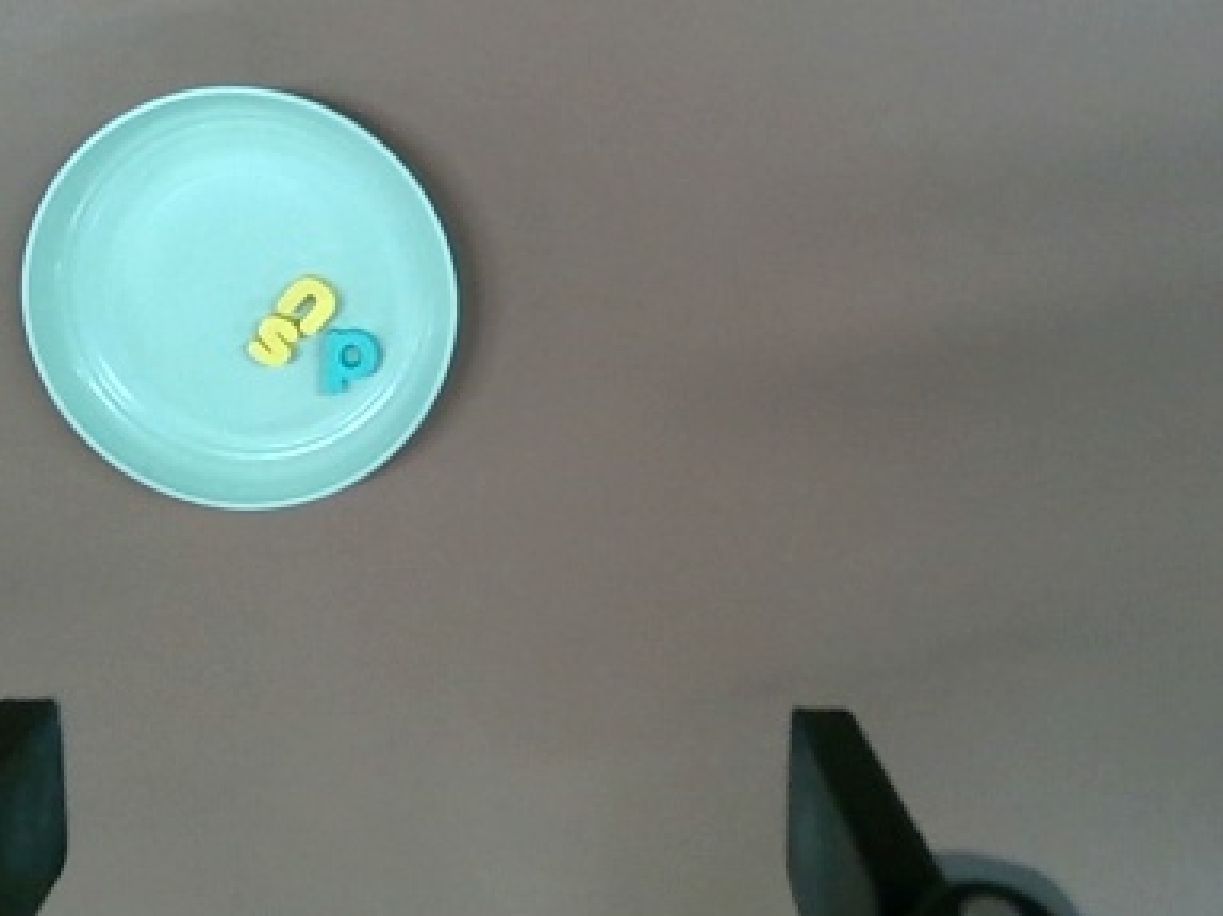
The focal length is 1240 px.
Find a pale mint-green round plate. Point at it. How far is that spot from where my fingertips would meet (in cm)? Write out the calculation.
Where the fingertips would meet: pixel (437, 735), depth: about 16.4 cm
Pale mint-green round plate: pixel (209, 199), depth: about 57.4 cm
Ahead = object depth - fingertip depth = 57.4 - 16.4 = 41.0 cm
Right of the fingertips: about -13.3 cm
Down from the fingertips: about -10.0 cm
Total distance = sqrt(ahead^2 + right^2 + down^2) = sqrt(41.0^2 + (-13.3)^2 + (-10.0)^2) = 44.2 cm
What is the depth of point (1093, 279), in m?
0.597
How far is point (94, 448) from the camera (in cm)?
58.0
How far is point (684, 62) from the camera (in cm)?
57.0
